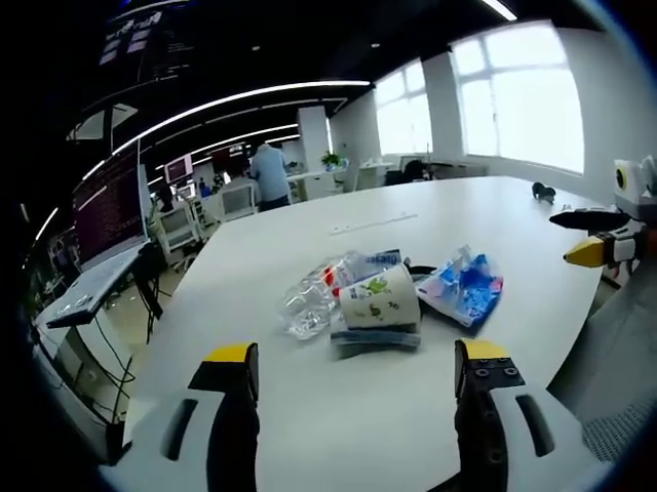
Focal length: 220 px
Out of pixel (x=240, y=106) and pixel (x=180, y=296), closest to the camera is pixel (x=180, y=296).
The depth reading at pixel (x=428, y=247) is 46.0 cm.
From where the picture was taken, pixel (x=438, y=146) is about 281.8 cm away.
